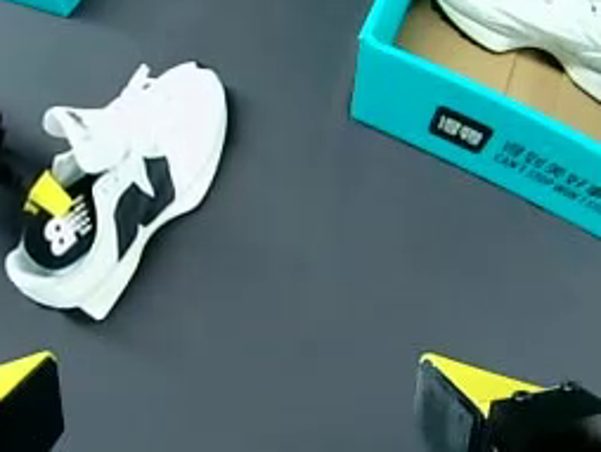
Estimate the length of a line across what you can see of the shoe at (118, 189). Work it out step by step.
Real span: about 25.3 cm
Endpoints: (85, 315), (150, 73)
Apparent span = sqrt((150 - 85)^2 + (315 - 73)^2) = 251 px
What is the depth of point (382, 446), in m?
0.408
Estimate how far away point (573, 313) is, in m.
0.414
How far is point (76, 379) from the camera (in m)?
0.470
